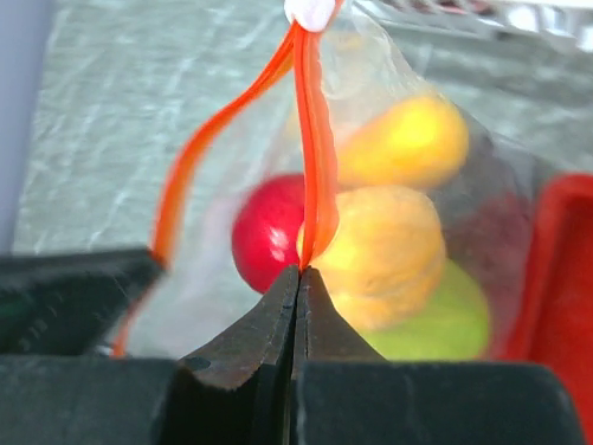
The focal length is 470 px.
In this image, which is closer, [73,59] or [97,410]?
[97,410]

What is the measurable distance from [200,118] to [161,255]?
333 mm

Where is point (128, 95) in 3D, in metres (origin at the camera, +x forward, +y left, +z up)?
(0.558, 0.199, 0.151)

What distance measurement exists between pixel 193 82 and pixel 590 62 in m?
0.379

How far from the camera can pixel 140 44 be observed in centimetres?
54.9

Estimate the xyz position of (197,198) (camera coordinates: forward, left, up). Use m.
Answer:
(0.510, 0.108, 0.026)

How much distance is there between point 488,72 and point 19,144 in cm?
61.7

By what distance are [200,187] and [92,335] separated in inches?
12.92

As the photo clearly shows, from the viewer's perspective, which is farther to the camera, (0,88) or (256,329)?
(0,88)

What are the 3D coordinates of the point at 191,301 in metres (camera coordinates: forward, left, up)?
(0.515, 0.115, -0.086)

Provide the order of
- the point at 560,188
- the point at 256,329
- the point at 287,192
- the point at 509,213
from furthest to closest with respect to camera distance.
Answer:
the point at 509,213
the point at 560,188
the point at 287,192
the point at 256,329

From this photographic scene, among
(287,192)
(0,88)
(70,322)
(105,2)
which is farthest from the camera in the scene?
(0,88)

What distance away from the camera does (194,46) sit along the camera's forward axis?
512 mm

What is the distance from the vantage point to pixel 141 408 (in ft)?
0.106

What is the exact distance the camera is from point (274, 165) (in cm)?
46.6

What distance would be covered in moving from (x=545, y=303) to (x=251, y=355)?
336 mm

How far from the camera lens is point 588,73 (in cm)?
33.8

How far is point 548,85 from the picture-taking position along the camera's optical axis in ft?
1.154

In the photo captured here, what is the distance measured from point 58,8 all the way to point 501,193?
600mm

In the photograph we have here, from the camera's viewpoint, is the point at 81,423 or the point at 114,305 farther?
the point at 114,305

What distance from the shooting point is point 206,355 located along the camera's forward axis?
7.9cm

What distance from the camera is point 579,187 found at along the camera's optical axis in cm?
27.5

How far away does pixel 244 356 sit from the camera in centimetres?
7.8
